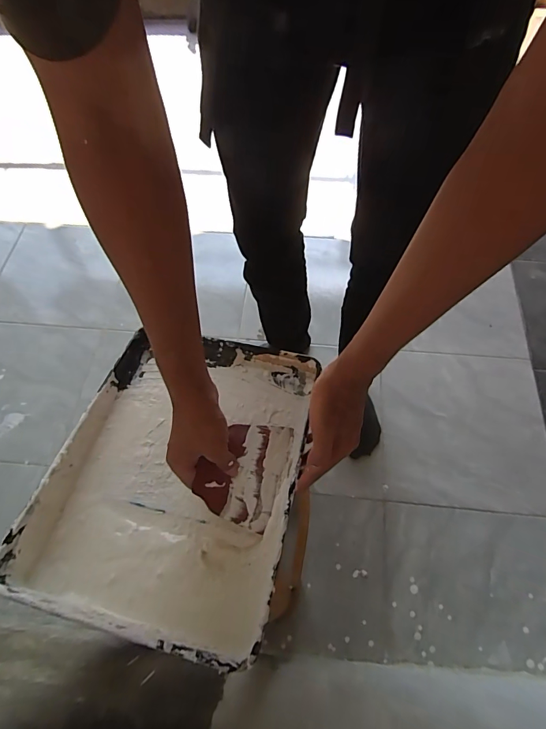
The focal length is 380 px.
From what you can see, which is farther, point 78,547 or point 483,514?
point 483,514

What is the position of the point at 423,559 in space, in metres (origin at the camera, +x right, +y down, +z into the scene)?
(0.321, 0.417, 0.818)

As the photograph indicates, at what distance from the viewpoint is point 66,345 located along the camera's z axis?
1074 millimetres

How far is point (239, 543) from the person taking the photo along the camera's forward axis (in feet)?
1.435

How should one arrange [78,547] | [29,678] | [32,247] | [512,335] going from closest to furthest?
[78,547], [29,678], [512,335], [32,247]

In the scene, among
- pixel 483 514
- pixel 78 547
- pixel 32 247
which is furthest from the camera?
pixel 32 247

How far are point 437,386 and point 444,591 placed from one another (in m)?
0.471

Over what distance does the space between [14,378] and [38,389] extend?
0.079 meters

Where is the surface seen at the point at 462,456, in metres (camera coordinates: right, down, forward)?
(0.450, 0.217, 0.907)

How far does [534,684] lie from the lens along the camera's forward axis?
2.301 feet

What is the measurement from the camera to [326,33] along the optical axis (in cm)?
39.8

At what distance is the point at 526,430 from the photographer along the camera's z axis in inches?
35.96

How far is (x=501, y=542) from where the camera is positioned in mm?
822

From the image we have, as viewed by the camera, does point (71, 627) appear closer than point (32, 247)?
Yes

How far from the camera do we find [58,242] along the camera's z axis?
1.237 m

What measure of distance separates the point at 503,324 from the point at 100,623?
112.0cm

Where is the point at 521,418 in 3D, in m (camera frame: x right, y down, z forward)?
(0.601, 0.131, 0.925)

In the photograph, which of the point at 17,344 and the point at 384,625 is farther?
the point at 17,344

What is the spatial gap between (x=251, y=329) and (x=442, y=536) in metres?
0.690

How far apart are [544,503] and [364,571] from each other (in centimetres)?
41.8

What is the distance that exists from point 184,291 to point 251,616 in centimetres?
33.7

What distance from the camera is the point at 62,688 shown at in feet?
1.579

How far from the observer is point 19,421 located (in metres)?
0.976
